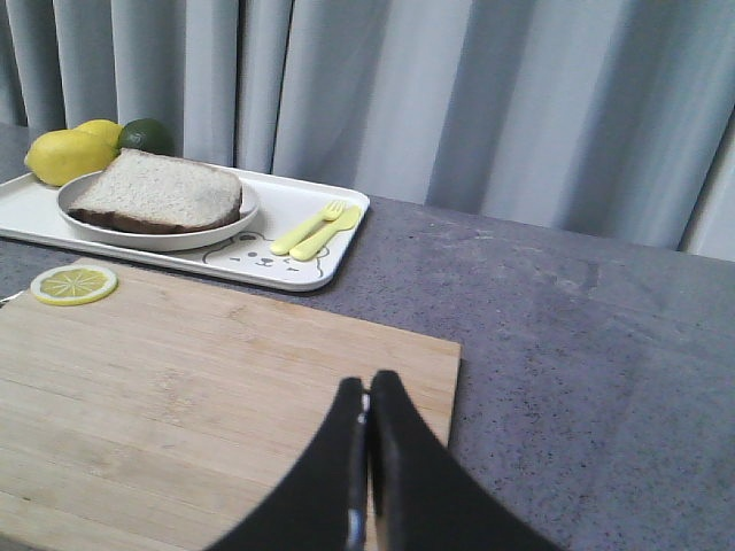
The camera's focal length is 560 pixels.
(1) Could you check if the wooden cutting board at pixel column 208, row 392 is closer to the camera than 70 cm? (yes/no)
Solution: yes
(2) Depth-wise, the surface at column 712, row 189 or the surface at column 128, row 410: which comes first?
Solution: surface at column 128, row 410
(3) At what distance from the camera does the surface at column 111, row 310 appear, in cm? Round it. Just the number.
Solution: 42
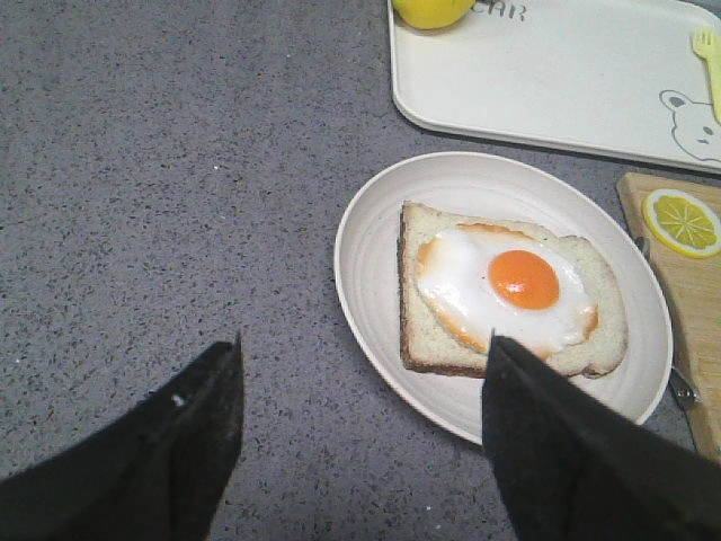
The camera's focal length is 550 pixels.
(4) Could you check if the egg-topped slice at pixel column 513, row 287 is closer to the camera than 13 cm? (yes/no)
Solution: no
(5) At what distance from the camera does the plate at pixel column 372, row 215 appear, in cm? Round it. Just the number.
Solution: 34
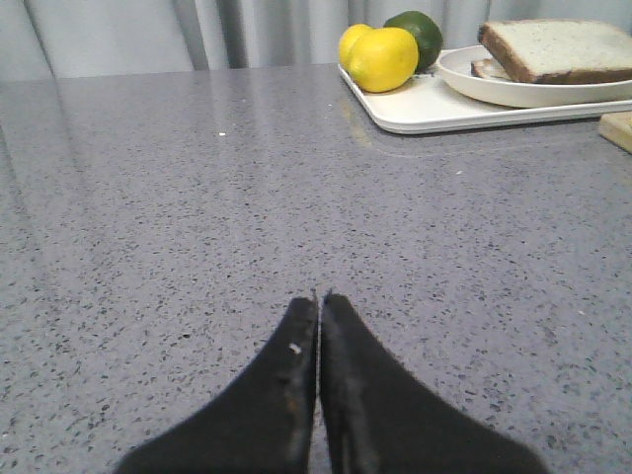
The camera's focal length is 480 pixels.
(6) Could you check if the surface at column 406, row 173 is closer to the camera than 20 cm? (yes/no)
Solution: no
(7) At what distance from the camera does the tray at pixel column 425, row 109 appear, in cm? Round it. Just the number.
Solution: 47
